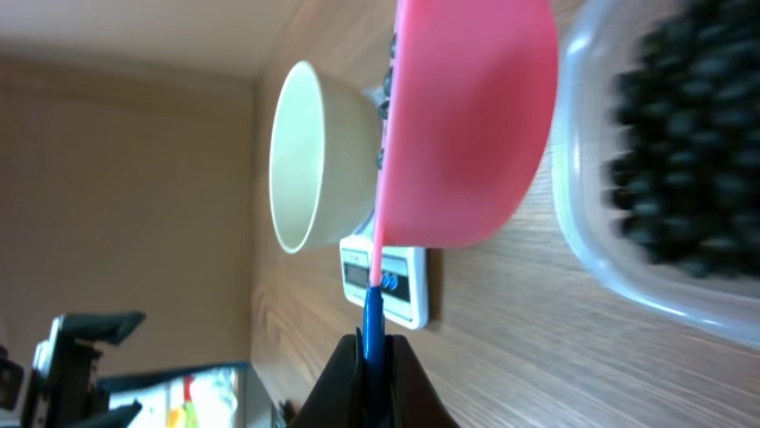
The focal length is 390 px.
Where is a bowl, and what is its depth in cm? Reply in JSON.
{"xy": [328, 126], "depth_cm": 27.7}
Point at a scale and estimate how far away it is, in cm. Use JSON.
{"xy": [405, 277], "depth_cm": 32.7}
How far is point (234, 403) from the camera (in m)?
2.05
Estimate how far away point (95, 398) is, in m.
0.40
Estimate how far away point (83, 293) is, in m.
0.90
